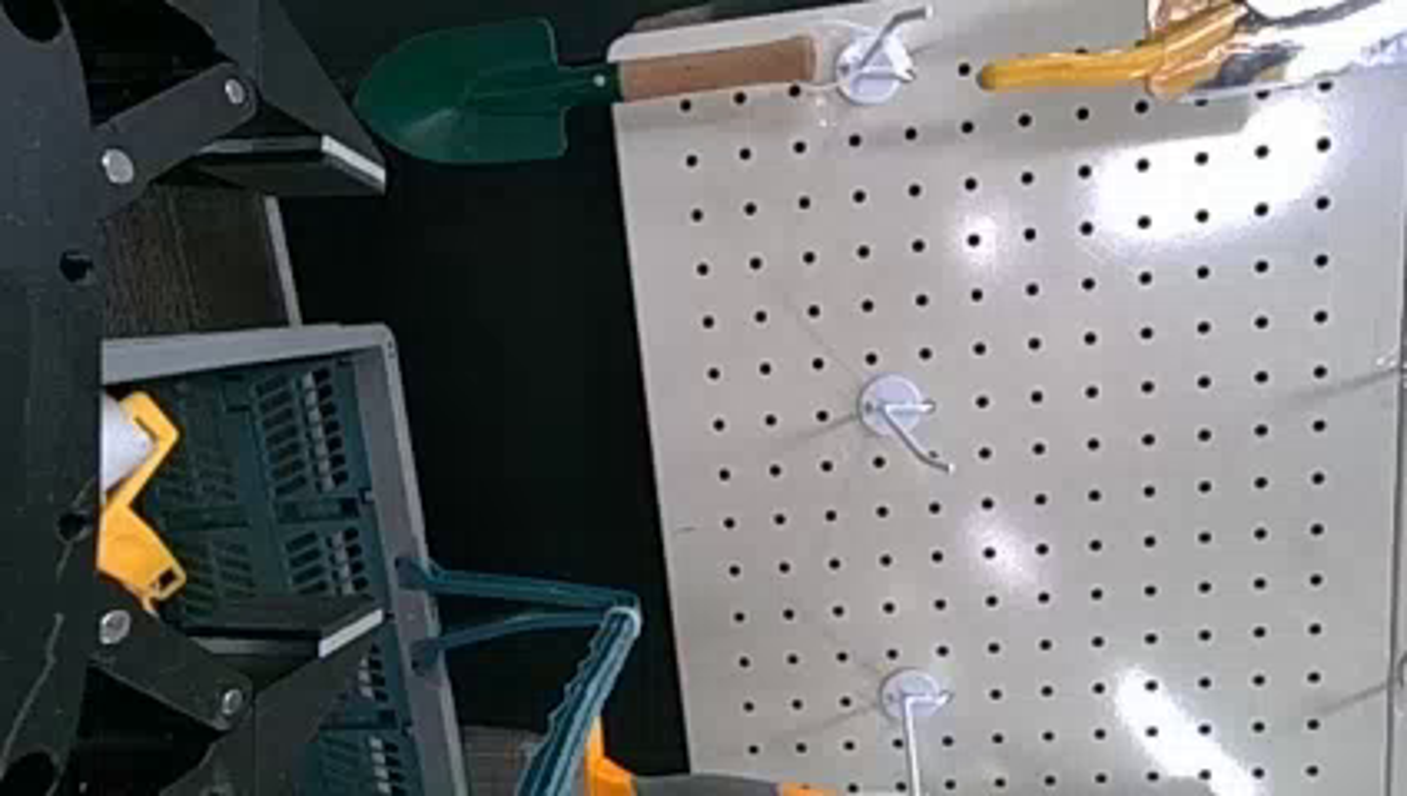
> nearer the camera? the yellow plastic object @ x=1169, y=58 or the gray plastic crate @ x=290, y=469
The yellow plastic object
